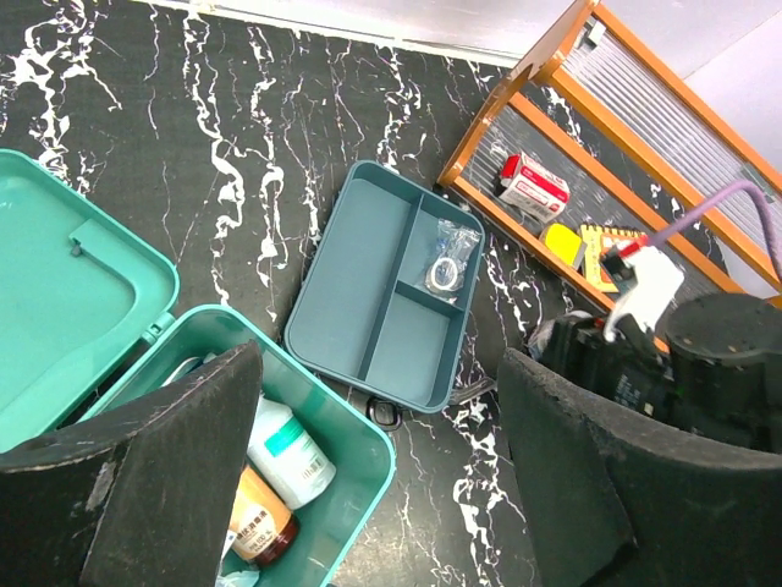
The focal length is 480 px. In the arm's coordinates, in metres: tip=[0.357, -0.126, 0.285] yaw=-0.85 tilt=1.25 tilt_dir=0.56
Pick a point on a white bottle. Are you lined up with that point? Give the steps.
White bottle: at (286, 455)
Going straight down, the gripper lands at: (239, 422)
Error right in the image ≈ 0.027 m
Error up in the image ≈ -0.025 m
Image right, in the arm's axes = (cos(yaw), sin(yaw)) = (cos(-0.85), sin(-0.85)) = (0.660, -0.751)
Image up, in the arm's axes = (-sin(yaw), cos(yaw)) = (0.751, 0.660)
Move = error right × image right + error up × image up = 0.027 × (0.660, -0.751) + (-0.025) × (0.751, 0.660) = (-0.001, -0.037) m
New position = tip + move = (0.357, -0.126) + (-0.001, -0.037) = (0.356, -0.163) m
Length of the move = √((-0.001)² + (-0.037)²) = 0.037 m
Lined up (within 0.02 m)? 0.037 ≥ 0.02, so no
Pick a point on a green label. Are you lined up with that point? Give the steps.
Green label: at (291, 431)
Going straight down, the gripper lands at: (239, 422)
Error right in the image ≈ 0.030 m
Error up in the image ≈ -0.008 m
Image right, in the arm's axes = (cos(yaw), sin(yaw)) = (cos(-0.85), sin(-0.85)) = (0.660, -0.751)
Image up, in the arm's axes = (-sin(yaw), cos(yaw)) = (0.751, 0.660)
Move = error right × image right + error up × image up = 0.030 × (0.660, -0.751) + (-0.008) × (0.751, 0.660) = (0.014, -0.028) m
New position = tip + move = (0.357, -0.126) + (0.014, -0.028) = (0.371, -0.154) m
Length of the move = √(0.014² + (-0.028)²) = 0.031 m
Lined up (within 0.02 m)? 0.031 ≥ 0.02, so no
